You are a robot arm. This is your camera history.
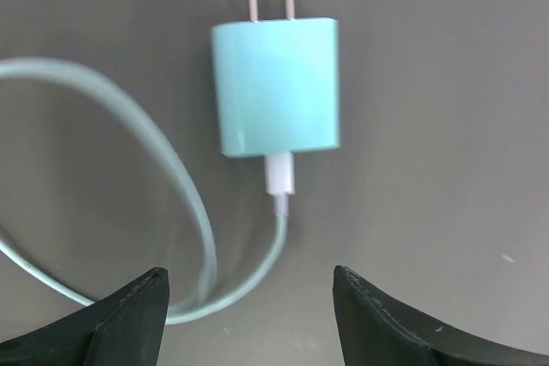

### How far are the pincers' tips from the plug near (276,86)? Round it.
7 cm

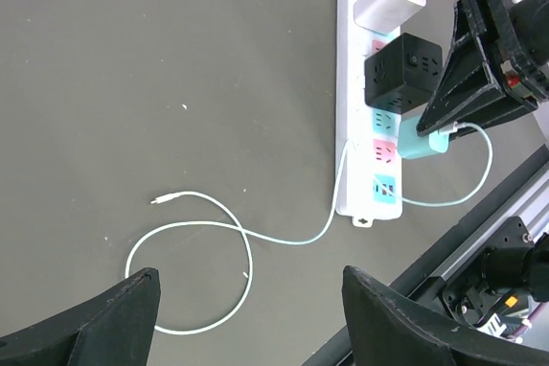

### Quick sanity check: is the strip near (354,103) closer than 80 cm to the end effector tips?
yes

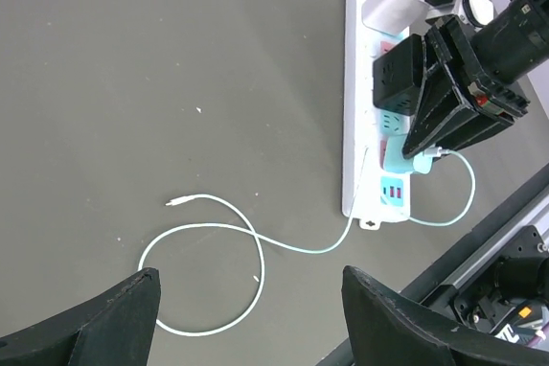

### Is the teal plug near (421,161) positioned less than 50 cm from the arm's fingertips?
yes

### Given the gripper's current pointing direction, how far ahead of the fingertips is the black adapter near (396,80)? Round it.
30 cm

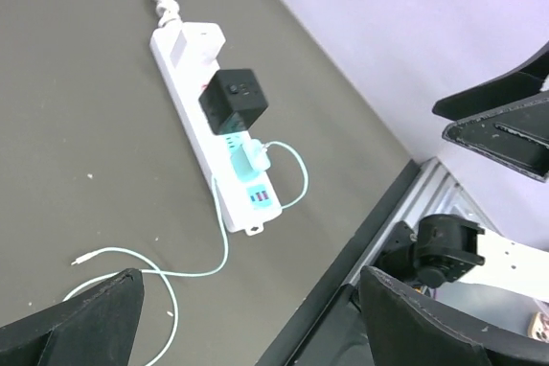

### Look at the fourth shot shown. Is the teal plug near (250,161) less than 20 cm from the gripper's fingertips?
no

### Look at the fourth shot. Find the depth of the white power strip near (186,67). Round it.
50 cm

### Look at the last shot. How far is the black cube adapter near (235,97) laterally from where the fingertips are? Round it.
left: 2 cm

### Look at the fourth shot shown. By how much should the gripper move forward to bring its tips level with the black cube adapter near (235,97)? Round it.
34 cm

